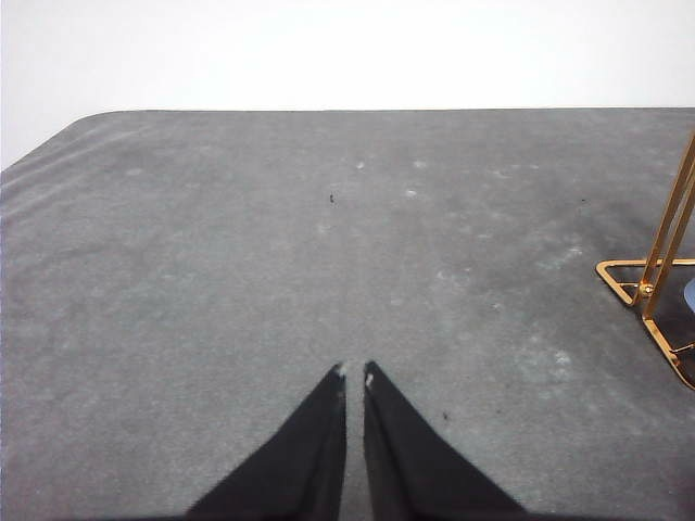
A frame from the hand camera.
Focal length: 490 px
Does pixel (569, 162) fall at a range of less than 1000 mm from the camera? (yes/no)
Yes
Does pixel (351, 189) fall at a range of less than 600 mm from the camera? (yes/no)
Yes
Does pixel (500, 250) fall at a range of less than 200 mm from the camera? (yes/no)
No
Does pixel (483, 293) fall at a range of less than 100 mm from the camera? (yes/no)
No
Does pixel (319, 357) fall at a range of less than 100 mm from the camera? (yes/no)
No
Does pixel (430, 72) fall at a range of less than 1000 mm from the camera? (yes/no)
Yes
